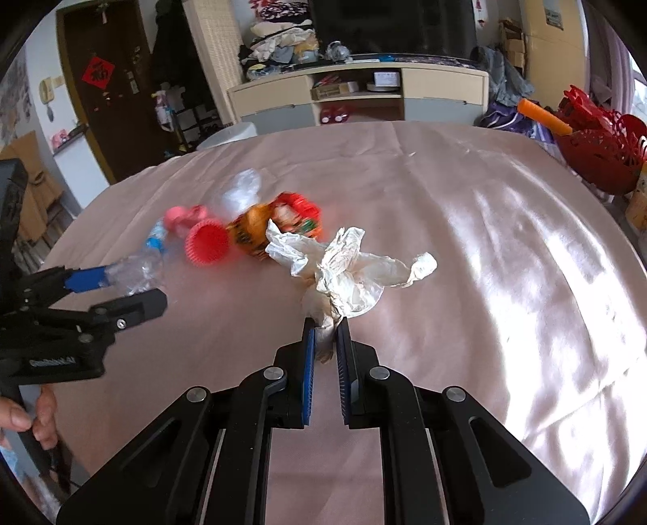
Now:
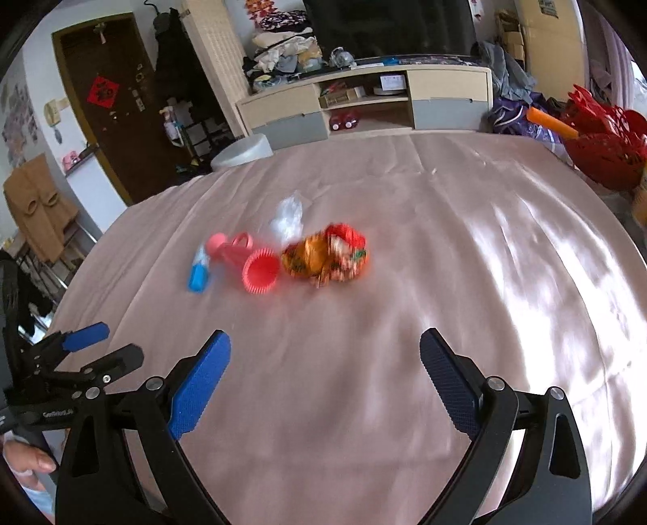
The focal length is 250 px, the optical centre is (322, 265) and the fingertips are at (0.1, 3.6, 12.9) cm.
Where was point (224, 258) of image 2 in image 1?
[178, 231]
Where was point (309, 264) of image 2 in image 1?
[254, 233]
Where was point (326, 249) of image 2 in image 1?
[271, 216]
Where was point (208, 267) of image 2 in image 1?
[163, 242]
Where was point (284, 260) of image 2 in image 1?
[232, 231]
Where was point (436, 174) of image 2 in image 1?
[414, 157]
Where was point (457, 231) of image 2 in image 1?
[430, 213]
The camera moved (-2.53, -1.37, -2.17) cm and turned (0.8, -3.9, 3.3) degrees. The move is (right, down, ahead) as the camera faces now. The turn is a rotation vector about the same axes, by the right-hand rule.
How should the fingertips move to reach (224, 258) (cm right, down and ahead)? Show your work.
Same point in image 1: (178, 231)
Lens distortion: too large to triangulate
Estimated depth ≈ 22.4 cm
Right of the camera ≈ -9.4 cm
Down from the camera ≈ -0.7 cm
Offset = (right, down, depth) − fingertips = (-9.4, -0.7, 22.4) − (0.1, 3.6, 12.9) = (-9.5, -4.3, 9.5) cm
Between the fingers? no
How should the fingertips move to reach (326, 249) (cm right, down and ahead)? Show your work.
Same point in image 1: (271, 216)
Lens distortion: small
Corrected for the turn = (271, 216) rotated by (-0.8, 3.9, -3.3) degrees = (286, 223)
Shift in x = 286 − 326 = -40 px
Pixels from centre = 286 − 322 = -36 px
Depth = (focal length × move right − pixels from centre × move ahead) / shift = (250 × (-2.53) − (-36) × (-2.17)) / (-40) = (-632.5 − 78.12) / (-40) = -710.62 / (-40) = 17.8 cm
Right of the camera = (x − centre x) × depth / focal length = (326 − 322) × 17.8 / 250 = 0.3 cm
Down from the camera = (y − centre y) × depth / focal length = (249 − 265) × 17.8 / 250 = -1.1 cm
Offset = (right, down, depth) − fingertips = (0.3, -1.1, 17.8) − (0.1, 3.6, 12.9) = (0.2, -4.7, 4.9) cm
Between the fingers? no
